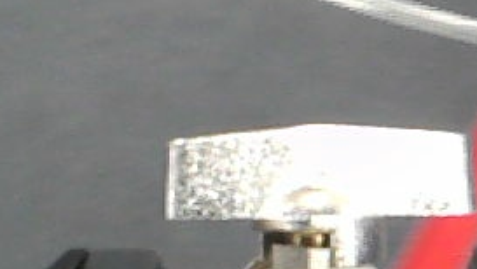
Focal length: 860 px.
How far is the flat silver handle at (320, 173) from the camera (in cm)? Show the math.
Real span ≈ 4.4 cm
Edges: (168, 173), (469, 173)
Apparent span = 469 - 168 = 301 px
Depth = focal length * real span / apparent span = 860 * 4.4 / 301 = 12.6 cm
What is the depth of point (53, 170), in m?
0.55
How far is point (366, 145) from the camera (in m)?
0.12
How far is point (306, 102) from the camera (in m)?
0.59
